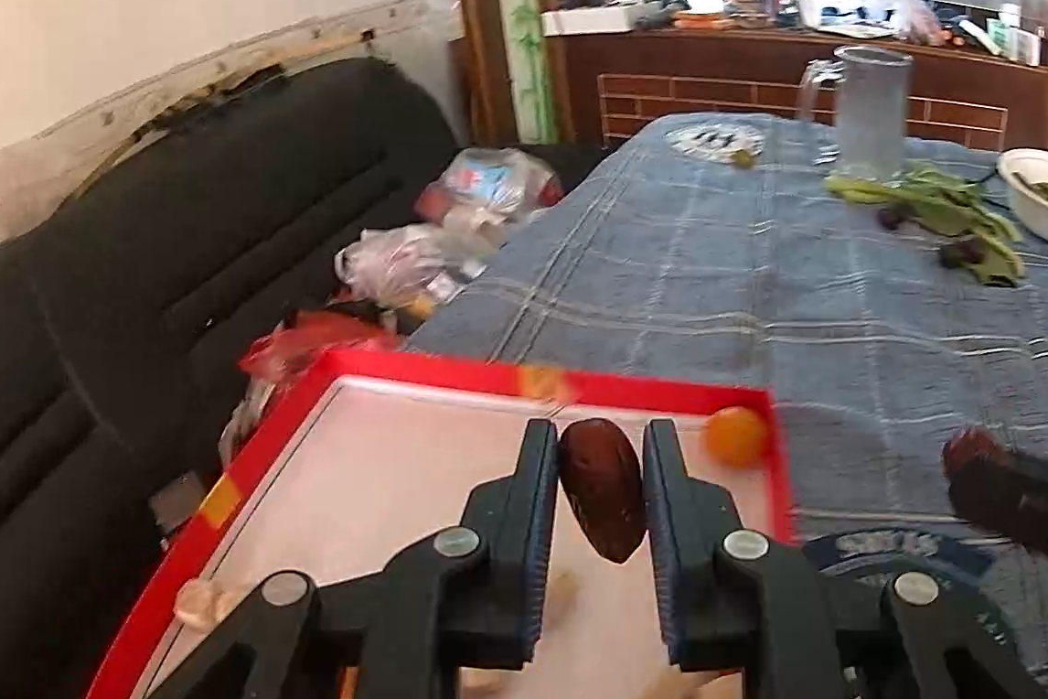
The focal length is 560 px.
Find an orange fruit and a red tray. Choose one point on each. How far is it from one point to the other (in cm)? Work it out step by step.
Orange fruit: at (735, 437), depth ≈ 25.6 cm
Red tray: at (456, 376), depth ≈ 30.8 cm
Difference across the image ≈ 14.6 cm
Depth difference = 30.8 − 25.6 = 5.2 cm
Total distance = √(difference across the image² + depth difference²) = √(14.6² + 5.2²) = 15.5 cm
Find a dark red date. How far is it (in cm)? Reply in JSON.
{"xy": [600, 488], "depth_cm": 11.2}
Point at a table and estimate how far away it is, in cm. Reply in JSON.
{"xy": [923, 335], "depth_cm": 33.6}
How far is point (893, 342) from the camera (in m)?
0.334
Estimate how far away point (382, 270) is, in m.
0.866
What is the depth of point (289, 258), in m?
0.895
